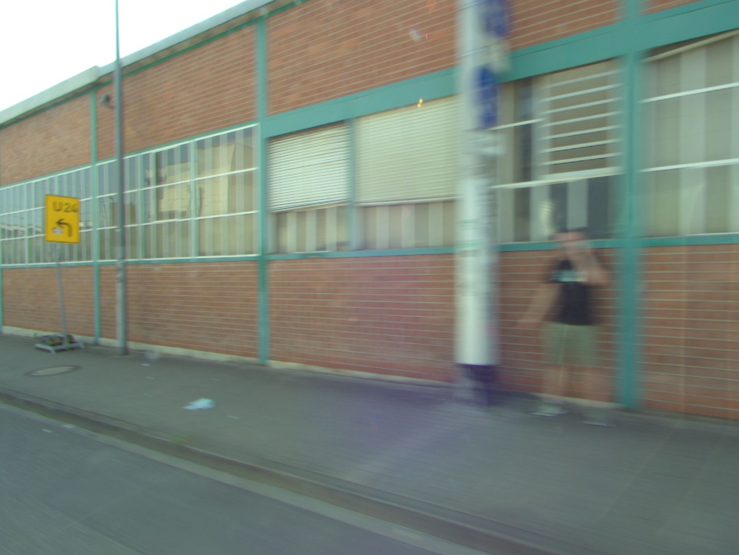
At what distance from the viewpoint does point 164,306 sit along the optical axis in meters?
8.67

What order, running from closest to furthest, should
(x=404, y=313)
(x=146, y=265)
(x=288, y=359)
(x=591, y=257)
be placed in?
(x=591, y=257)
(x=404, y=313)
(x=288, y=359)
(x=146, y=265)

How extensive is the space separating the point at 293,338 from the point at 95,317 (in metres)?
5.75

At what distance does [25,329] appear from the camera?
12053 mm

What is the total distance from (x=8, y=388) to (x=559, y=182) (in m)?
7.53

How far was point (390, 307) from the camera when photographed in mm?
5884

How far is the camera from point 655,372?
4217 millimetres

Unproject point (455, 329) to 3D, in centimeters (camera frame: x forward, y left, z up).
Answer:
(537, -100, -58)

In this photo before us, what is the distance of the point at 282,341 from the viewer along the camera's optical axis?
6.97 m

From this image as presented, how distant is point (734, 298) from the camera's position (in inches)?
154

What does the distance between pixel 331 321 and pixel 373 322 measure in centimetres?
69

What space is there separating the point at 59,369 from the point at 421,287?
617 centimetres

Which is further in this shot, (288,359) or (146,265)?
(146,265)

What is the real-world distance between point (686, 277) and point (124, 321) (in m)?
8.73

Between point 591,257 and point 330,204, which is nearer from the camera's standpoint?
point 591,257

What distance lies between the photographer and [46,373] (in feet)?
24.3

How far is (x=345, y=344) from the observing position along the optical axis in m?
6.29

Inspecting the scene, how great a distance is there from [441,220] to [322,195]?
5.91 ft

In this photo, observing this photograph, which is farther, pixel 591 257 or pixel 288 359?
pixel 288 359

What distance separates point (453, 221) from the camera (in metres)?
5.71

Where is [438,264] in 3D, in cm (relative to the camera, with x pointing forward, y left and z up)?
(548, -82, 15)

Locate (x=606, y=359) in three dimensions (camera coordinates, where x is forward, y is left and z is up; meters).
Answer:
(4.46, -2.33, -0.77)

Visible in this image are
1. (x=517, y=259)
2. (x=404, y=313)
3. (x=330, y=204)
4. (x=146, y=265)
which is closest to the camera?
(x=517, y=259)
